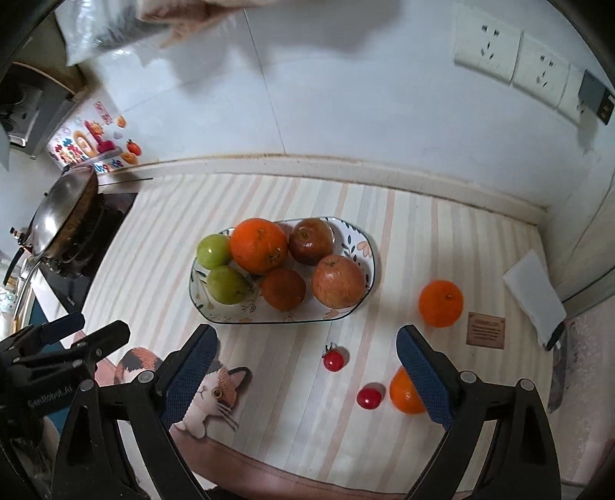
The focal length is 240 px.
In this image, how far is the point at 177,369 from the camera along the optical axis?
7.5cm

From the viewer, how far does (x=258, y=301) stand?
0.34 meters

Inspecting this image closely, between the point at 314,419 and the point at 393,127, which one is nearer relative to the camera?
the point at 314,419

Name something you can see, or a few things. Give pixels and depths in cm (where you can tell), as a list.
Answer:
- white paper (534, 292)
- patterned plate (365, 246): 32.8 cm
- brown card (485, 330): 26.6 cm

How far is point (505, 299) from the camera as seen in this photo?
0.912 feet

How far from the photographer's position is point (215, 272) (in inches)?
12.22

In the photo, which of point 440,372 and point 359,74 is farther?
point 359,74

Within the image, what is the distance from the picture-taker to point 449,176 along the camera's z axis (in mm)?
347

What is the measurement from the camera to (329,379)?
0.28 metres

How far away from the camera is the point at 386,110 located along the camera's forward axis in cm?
28.3

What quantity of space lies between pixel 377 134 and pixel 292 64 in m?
0.17

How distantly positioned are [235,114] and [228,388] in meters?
0.45

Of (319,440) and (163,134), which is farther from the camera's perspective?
(163,134)

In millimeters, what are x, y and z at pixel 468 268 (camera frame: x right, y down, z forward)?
(257, 11, 313)

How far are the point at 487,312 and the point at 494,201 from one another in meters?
0.21

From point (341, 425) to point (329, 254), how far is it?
228mm

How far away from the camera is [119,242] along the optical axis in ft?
1.53

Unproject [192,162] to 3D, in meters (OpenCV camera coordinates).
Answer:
(-0.267, -0.235, 0.482)
